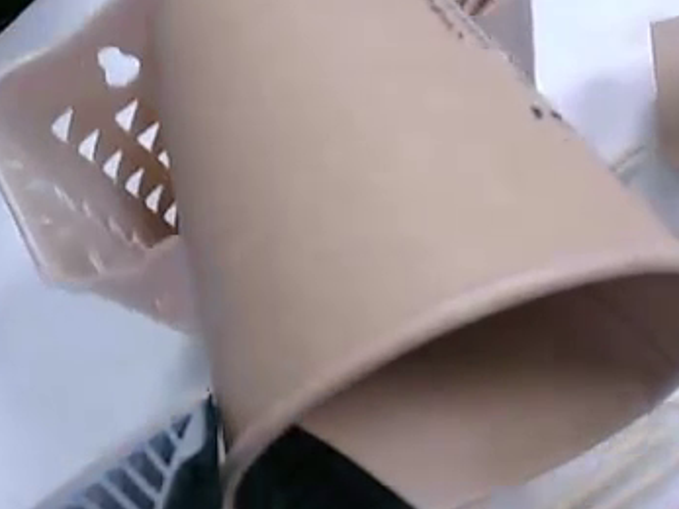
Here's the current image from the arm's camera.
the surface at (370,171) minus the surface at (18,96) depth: -12.3 centimetres
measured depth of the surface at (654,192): 33.9 centimetres
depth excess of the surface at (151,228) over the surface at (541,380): 12.7 centimetres
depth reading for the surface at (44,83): 25.2 centimetres
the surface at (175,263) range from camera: 22.9 centimetres
